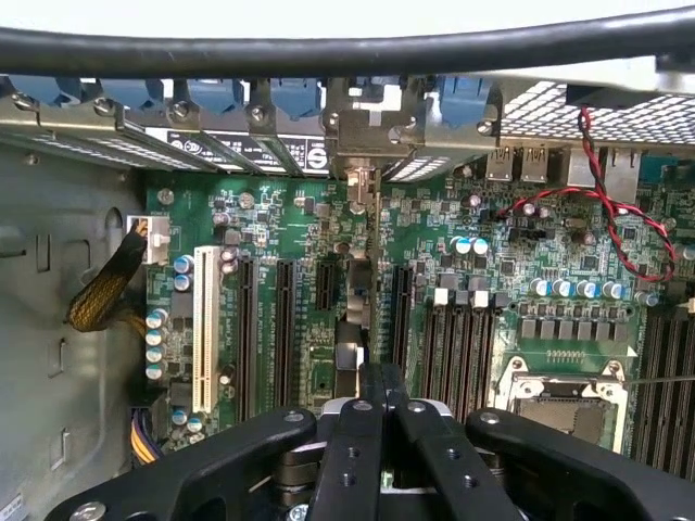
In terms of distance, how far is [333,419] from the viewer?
11.2cm

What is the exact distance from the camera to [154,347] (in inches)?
8.81

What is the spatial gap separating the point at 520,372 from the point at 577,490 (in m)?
0.157

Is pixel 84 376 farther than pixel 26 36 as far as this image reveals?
Yes

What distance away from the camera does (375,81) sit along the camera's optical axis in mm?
111

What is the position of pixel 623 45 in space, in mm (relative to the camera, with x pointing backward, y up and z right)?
(-69, 36, 45)

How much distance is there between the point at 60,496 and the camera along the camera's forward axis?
17.5 centimetres

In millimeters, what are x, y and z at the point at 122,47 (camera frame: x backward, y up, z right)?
(-70, 36, -37)

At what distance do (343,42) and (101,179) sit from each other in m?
0.165

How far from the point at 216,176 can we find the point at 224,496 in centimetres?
16.8

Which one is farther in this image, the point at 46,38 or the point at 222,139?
the point at 222,139

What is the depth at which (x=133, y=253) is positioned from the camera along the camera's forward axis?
17.1cm

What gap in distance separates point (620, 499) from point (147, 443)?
0.633ft

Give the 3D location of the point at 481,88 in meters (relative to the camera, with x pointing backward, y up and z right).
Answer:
(-0.099, 0.041, 0.032)

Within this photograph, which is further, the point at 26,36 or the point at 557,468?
the point at 557,468

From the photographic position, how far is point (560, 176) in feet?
0.677

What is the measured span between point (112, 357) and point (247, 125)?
15.5 cm

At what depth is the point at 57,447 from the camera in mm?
172

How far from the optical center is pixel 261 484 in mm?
98

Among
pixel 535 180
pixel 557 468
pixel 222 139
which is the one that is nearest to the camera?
pixel 557 468

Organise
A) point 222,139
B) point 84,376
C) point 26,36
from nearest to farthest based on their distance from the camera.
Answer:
point 26,36, point 222,139, point 84,376

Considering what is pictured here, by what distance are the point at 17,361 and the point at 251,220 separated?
11.6 cm

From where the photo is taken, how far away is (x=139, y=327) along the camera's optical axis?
0.226m
